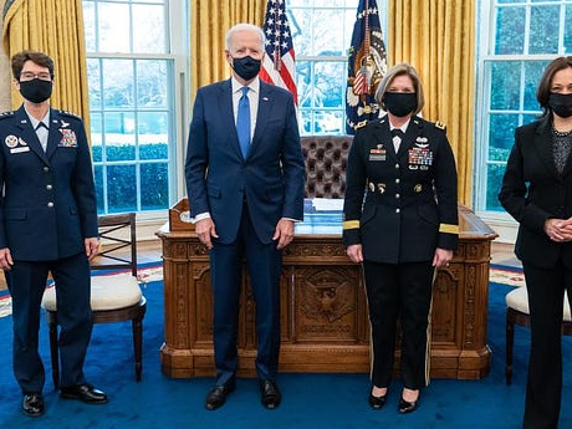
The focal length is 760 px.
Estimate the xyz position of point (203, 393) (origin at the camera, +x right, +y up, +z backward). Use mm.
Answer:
(-373, -808, -3435)

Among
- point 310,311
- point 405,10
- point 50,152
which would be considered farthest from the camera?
point 405,10

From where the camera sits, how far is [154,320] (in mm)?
4602

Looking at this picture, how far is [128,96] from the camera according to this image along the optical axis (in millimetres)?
6785

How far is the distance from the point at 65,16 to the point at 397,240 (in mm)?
4047

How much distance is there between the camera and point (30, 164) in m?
3.03

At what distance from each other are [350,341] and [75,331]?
1276 millimetres

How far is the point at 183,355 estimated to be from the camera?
3.62m

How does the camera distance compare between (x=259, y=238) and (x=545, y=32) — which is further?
(x=545, y=32)

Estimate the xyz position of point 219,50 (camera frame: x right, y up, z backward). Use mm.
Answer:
(-569, 1406, -6516)

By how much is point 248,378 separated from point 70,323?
0.87m

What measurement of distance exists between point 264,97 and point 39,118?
91cm

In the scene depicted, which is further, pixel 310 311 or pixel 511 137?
pixel 511 137

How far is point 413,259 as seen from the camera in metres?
3.00

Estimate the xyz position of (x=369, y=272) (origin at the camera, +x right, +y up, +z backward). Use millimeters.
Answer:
(345, -240, -3107)

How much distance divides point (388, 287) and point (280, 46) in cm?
385

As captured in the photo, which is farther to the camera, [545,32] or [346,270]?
[545,32]

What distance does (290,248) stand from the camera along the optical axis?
11.7 feet

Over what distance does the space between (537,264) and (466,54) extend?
4.24 metres

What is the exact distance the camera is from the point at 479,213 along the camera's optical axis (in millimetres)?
7069

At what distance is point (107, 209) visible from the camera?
22.3 ft

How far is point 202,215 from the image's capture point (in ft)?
10.4

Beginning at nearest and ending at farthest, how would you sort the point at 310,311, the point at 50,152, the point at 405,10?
the point at 50,152
the point at 310,311
the point at 405,10
